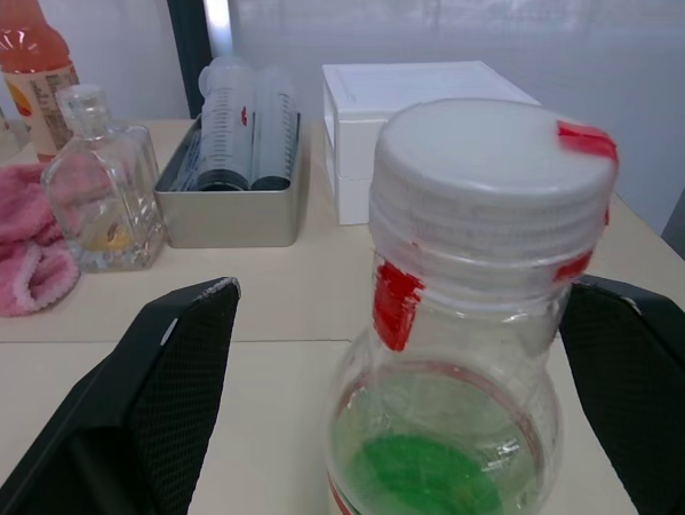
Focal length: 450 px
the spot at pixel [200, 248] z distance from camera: 0.37 m
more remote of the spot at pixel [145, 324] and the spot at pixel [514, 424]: the spot at pixel [514, 424]
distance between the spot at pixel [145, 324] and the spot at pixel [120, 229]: 0.30 m
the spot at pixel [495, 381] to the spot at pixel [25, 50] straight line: 0.50 m
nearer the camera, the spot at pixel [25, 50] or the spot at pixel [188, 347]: the spot at pixel [188, 347]
